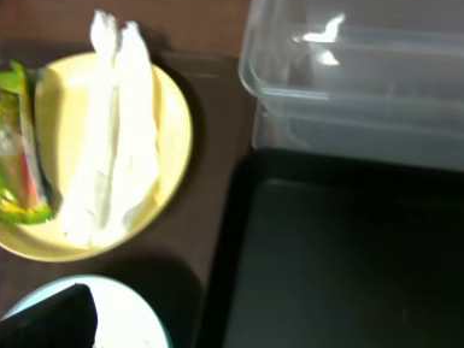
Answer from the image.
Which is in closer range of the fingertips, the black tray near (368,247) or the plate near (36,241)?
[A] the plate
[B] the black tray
B
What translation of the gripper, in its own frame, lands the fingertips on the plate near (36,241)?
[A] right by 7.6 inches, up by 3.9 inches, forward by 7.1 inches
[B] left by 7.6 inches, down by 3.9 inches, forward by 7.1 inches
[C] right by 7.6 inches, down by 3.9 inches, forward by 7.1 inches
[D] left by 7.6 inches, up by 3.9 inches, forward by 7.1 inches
B
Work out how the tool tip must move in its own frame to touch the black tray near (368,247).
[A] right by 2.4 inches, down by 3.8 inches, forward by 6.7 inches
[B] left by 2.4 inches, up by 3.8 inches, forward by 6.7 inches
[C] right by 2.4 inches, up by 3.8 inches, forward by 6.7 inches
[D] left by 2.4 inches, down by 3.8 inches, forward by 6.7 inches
A
